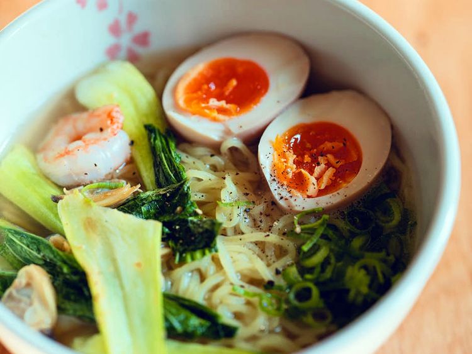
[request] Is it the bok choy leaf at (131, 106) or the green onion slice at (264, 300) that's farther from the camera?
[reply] bok choy leaf
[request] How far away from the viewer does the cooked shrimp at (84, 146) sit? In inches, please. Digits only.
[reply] 11.6
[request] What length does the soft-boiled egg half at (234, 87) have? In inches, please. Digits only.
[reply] 2.2
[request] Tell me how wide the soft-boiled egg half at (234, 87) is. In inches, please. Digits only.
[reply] 1.5
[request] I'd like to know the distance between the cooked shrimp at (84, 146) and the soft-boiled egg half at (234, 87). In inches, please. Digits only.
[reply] 2.4
